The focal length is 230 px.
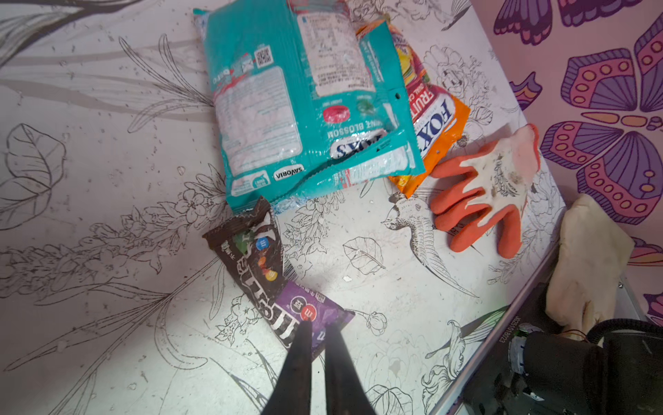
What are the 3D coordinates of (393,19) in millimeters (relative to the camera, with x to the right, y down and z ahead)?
(98, -222, 301)

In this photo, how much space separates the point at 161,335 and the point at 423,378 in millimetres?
235

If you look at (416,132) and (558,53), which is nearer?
(416,132)

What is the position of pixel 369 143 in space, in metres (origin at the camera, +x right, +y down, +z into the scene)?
(0.036, -0.039, 0.164)

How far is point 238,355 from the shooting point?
17.2 centimetres

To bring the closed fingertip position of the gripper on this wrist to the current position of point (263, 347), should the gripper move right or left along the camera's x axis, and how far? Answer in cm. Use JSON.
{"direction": "left", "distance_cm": 4.1}

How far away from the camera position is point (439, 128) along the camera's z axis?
0.246m

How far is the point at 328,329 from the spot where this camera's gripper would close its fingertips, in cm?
5.0

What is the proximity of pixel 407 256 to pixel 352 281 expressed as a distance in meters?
0.071

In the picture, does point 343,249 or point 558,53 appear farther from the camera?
point 558,53

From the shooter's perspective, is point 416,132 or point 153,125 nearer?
point 153,125

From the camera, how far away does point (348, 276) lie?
0.216 metres

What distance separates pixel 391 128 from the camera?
0.551 feet

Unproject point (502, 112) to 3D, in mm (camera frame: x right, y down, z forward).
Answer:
(287, -131, 360)

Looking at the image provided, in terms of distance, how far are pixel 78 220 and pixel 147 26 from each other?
0.151m

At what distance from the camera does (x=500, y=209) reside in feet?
0.919

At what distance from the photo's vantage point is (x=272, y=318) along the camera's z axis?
15.8 centimetres

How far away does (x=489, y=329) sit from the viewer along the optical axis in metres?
0.271

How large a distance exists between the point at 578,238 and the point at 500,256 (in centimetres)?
16.8

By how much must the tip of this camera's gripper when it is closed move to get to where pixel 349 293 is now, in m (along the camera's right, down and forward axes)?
(0.030, 0.027, 0.120)

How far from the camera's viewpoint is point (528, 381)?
0.250 metres

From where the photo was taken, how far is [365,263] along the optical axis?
0.225 metres

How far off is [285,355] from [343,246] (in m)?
0.096

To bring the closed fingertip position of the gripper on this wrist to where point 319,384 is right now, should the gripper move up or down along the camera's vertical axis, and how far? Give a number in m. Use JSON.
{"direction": "down", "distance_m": 0.088}

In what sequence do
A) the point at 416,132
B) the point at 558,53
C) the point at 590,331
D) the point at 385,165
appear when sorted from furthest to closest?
the point at 558,53
the point at 590,331
the point at 416,132
the point at 385,165

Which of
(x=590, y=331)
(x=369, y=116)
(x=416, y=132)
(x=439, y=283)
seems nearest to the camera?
(x=369, y=116)

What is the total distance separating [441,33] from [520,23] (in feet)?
0.567
